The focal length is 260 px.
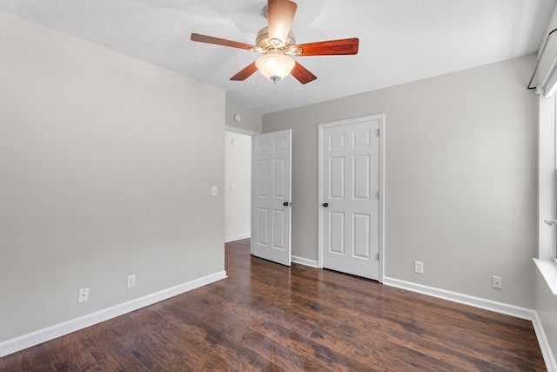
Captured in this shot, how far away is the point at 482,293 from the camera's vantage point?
100 inches

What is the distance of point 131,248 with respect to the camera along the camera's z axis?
2473mm

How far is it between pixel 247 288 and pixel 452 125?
9.28 feet

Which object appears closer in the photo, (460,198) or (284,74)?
(284,74)

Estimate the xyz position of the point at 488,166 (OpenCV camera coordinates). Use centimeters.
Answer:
(203, -18, 252)

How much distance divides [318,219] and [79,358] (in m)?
2.82

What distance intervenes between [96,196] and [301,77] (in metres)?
1.99

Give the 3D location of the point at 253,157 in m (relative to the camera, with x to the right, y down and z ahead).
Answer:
(-0.41, -0.48, 4.31)

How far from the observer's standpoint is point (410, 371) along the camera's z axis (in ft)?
5.55

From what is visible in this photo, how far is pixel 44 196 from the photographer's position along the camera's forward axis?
1.99 meters

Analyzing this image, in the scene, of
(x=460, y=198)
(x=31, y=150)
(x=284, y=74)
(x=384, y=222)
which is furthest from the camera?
(x=384, y=222)

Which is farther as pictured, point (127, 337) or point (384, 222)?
point (384, 222)

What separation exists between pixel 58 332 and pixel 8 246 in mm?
767

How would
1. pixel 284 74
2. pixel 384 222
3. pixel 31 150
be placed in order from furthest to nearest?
pixel 384 222 > pixel 31 150 > pixel 284 74

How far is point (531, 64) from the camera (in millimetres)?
2316

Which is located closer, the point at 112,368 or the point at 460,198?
the point at 112,368

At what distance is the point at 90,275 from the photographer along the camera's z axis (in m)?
2.22

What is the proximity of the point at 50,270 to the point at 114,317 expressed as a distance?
68cm

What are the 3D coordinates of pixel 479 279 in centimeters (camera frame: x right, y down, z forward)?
(198, 92, 256)

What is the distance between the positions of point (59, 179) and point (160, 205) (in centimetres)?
85

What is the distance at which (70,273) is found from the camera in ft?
6.92

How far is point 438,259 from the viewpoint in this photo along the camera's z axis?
279cm

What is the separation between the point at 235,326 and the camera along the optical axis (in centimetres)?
222
